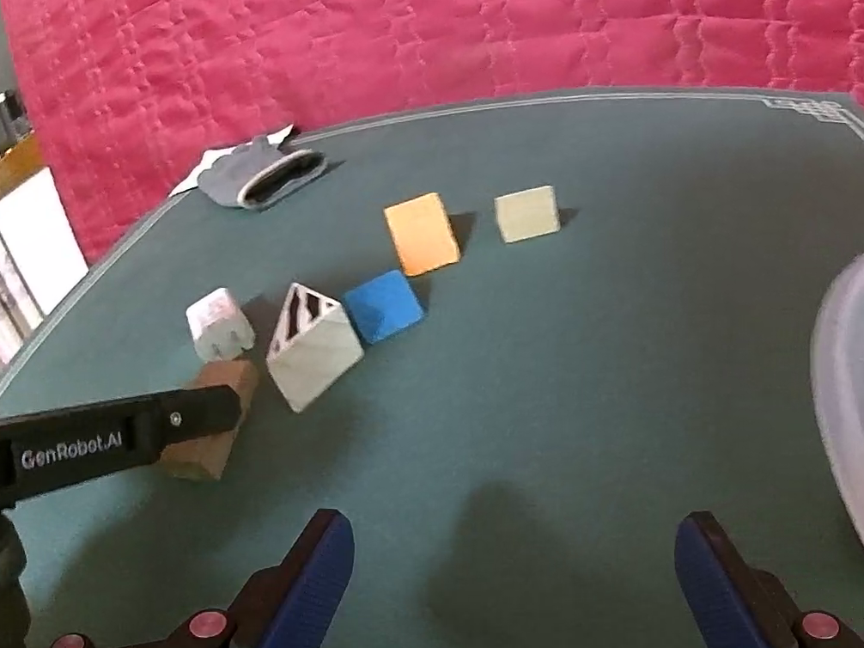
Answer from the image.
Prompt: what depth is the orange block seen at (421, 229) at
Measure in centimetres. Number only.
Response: 27.1

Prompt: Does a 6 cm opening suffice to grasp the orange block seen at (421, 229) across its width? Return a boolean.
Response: True

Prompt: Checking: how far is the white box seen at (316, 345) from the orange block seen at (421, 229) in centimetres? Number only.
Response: 9.7

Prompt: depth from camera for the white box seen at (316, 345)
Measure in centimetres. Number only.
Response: 20.7

